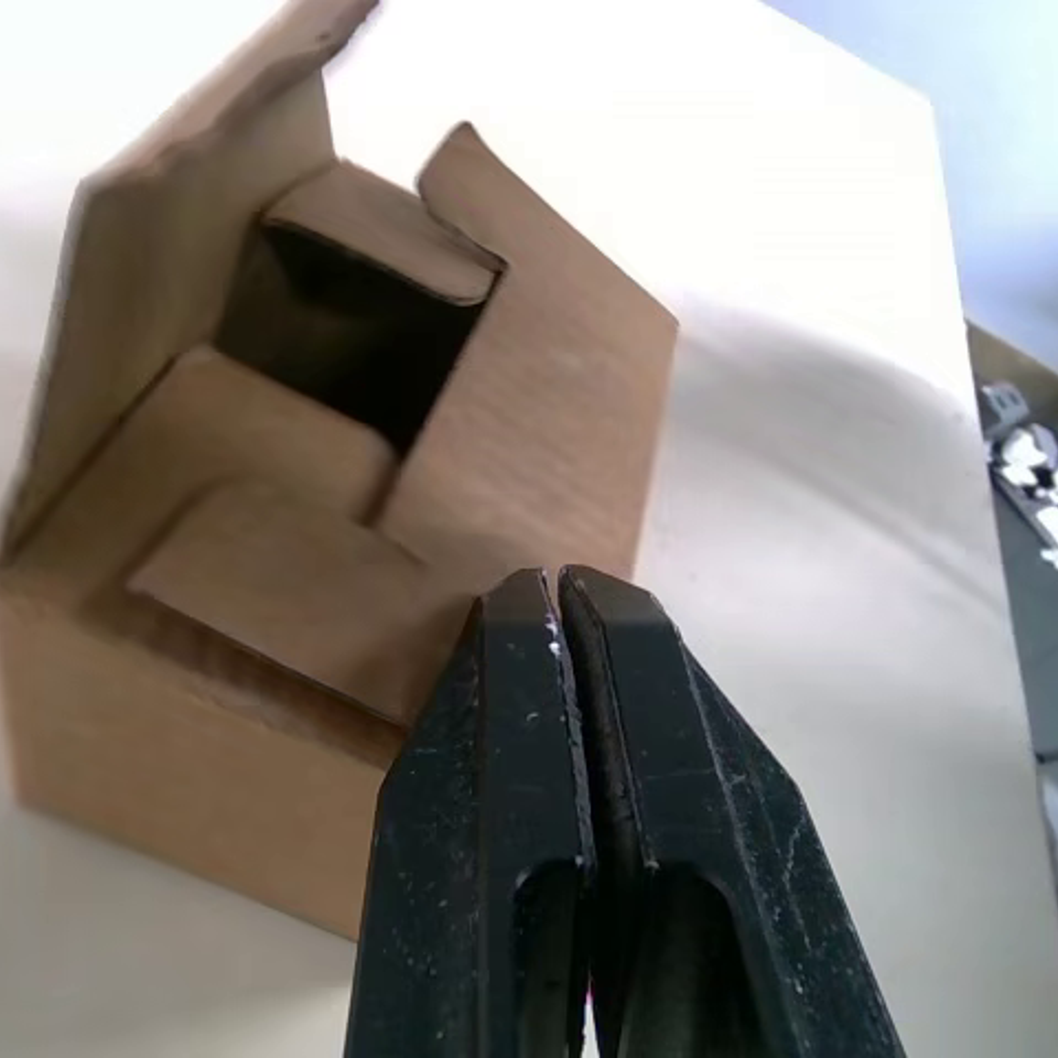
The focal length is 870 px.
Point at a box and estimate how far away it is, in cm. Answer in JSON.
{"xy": [186, 541], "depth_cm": 9.0}
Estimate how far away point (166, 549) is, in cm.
8.9
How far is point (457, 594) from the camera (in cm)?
9.6
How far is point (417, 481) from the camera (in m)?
0.103
